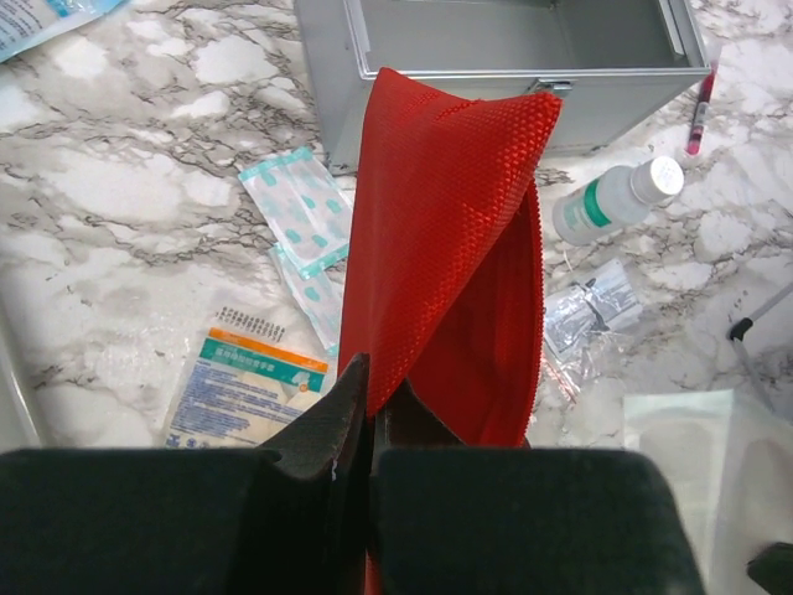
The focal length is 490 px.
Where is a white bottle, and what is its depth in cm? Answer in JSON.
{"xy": [615, 201], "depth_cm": 35.2}
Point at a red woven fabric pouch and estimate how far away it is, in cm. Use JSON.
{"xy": [444, 288], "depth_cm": 9.3}
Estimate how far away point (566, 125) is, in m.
0.366
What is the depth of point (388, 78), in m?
0.154
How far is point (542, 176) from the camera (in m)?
0.422
